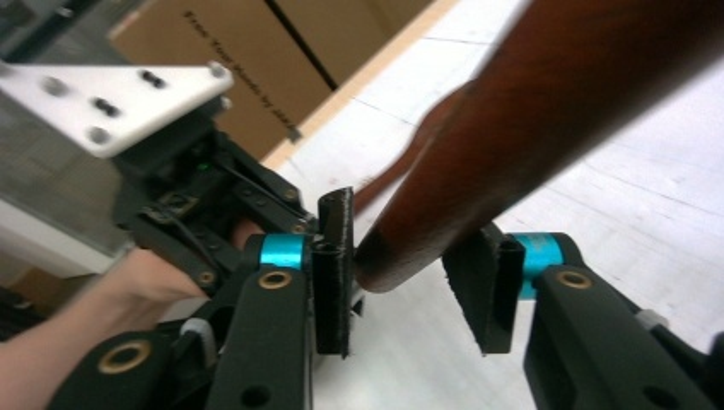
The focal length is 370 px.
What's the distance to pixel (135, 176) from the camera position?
0.176 m or so.
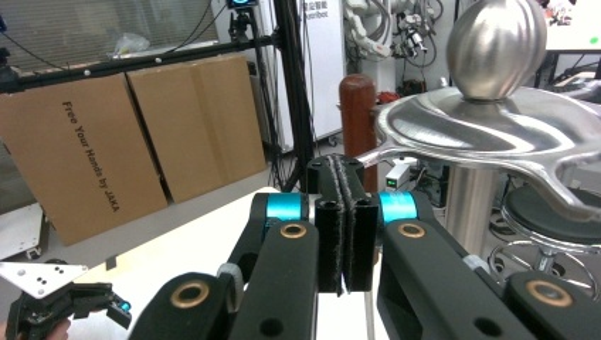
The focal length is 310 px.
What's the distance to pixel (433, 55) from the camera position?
3.169 m or so.
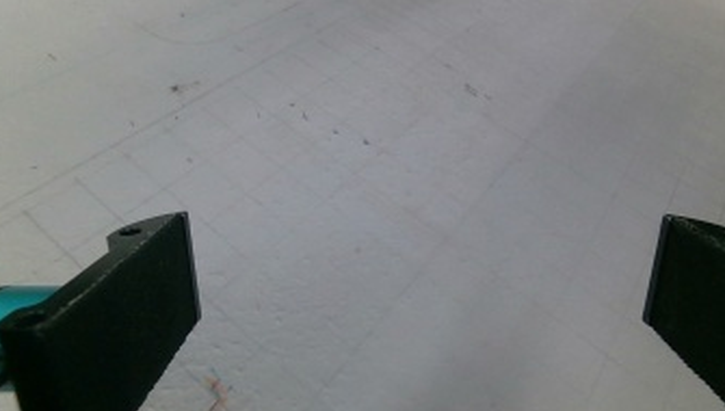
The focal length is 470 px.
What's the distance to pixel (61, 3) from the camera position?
0.239 m or so.
